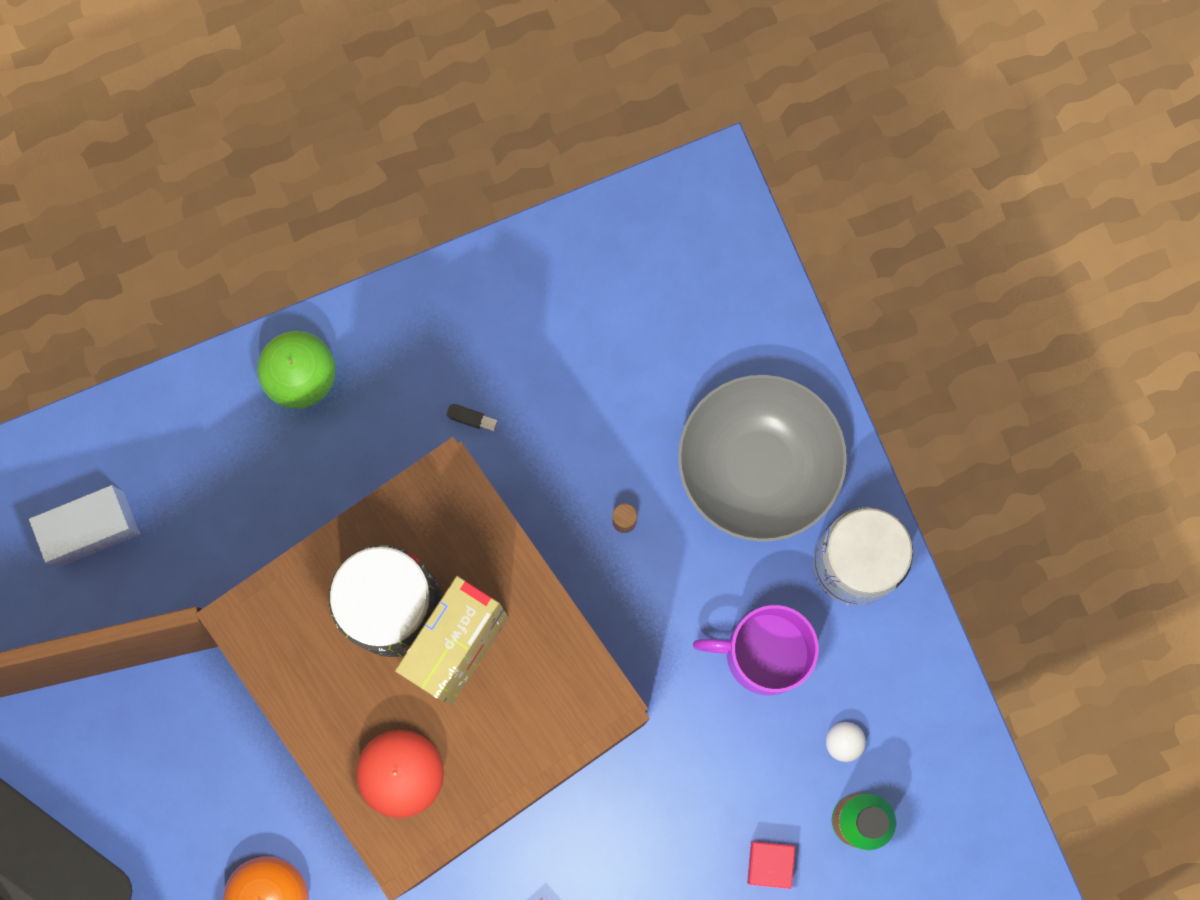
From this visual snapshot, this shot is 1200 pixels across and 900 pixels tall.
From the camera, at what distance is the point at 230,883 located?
2.176 meters

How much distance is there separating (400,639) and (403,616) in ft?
0.063

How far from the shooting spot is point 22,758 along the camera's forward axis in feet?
7.390

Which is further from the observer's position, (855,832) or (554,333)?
(554,333)

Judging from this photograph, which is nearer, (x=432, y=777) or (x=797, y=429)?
(x=432, y=777)

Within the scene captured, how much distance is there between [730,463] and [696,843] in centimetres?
38.7

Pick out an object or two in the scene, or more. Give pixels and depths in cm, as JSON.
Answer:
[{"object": "block", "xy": [771, 865], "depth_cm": 219.4}, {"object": "cylinder", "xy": [624, 518], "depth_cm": 223.4}]

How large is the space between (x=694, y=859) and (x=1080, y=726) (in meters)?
1.082

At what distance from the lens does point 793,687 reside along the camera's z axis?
2.163 meters

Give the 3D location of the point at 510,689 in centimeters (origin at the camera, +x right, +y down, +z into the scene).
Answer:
(-8.0, 21.3, 198.1)

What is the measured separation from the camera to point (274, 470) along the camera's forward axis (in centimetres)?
229.4

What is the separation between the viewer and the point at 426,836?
196.2 centimetres

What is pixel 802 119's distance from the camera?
3.275 metres

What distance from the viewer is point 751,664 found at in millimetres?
2259

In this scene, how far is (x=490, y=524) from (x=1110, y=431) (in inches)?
57.82

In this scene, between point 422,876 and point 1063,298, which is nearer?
point 422,876

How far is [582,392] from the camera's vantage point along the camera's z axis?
7.560 feet

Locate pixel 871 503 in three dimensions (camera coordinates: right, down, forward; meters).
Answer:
(0.279, 0.055, 2.287)
